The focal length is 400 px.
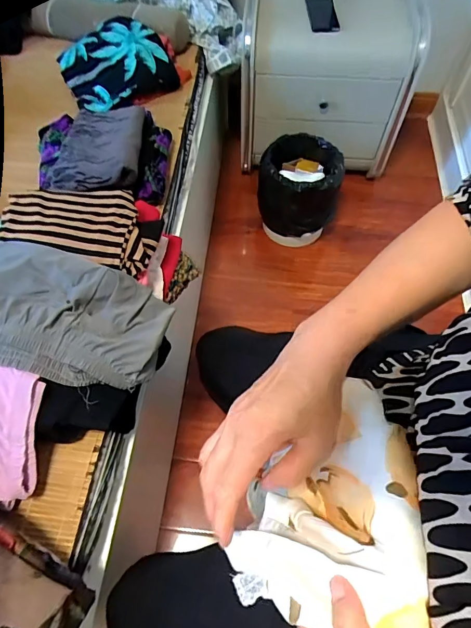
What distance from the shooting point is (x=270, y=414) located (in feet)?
0.888

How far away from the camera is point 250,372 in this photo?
625mm

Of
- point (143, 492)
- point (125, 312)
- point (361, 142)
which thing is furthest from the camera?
point (361, 142)

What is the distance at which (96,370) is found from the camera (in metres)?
0.528

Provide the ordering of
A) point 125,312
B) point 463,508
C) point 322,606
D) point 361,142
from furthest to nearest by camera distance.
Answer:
1. point 361,142
2. point 125,312
3. point 322,606
4. point 463,508

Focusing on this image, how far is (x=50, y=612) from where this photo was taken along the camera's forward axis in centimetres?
40.7

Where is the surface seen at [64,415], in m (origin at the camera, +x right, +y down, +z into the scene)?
(-0.225, 0.133, 0.529)

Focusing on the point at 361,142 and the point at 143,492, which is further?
the point at 361,142

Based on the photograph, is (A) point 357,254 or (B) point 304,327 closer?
(B) point 304,327

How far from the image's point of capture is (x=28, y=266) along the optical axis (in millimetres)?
577

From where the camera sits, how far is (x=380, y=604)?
0.240 metres

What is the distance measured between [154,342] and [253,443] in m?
0.320

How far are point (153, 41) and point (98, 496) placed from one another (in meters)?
1.044

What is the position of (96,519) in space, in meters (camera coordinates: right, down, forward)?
(-0.188, 0.279, 0.546)

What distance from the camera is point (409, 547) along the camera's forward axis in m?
0.245

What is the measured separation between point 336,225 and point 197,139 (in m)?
0.510

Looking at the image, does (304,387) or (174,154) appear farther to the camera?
(174,154)

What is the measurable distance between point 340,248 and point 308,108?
442 millimetres

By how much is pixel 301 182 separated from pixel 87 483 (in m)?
0.866

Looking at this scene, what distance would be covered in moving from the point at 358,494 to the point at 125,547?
743mm

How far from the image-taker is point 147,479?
90.1 centimetres

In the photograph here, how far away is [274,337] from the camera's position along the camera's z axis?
62.6cm

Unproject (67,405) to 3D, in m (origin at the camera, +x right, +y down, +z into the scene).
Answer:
(-0.222, 0.121, 0.533)
